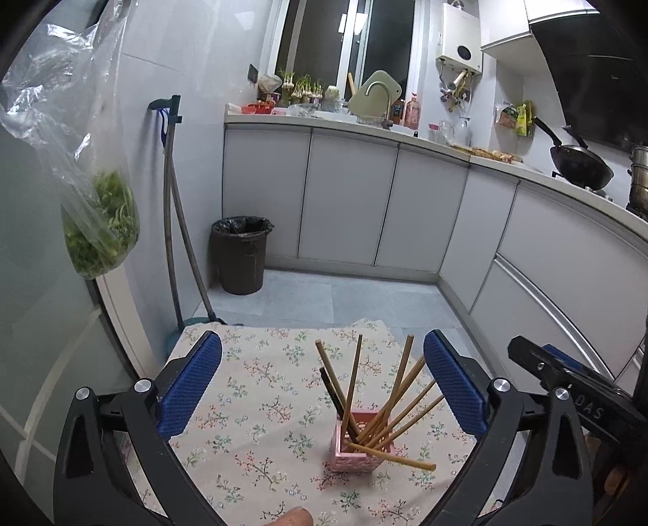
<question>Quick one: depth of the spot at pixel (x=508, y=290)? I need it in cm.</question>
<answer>76.9 cm.</answer>
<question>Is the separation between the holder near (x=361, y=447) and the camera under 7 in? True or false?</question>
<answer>False.</answer>
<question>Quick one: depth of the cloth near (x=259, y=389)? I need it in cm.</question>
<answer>40.7 cm.</answer>
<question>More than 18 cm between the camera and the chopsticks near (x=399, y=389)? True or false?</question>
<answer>True.</answer>
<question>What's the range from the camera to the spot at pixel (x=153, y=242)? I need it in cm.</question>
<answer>58.3 cm.</answer>
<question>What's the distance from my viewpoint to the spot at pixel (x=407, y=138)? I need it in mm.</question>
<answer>989 mm.</answer>
